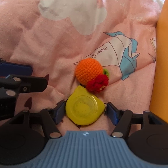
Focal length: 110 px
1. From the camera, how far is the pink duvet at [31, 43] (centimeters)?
~11.7 cm.
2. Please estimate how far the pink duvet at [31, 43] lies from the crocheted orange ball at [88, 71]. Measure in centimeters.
~8.1 cm.
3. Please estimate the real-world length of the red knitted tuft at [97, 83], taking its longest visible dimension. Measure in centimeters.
~2.8 cm.
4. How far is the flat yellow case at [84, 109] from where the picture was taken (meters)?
~0.116 m.
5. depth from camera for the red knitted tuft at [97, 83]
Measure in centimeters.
~12.3 cm.
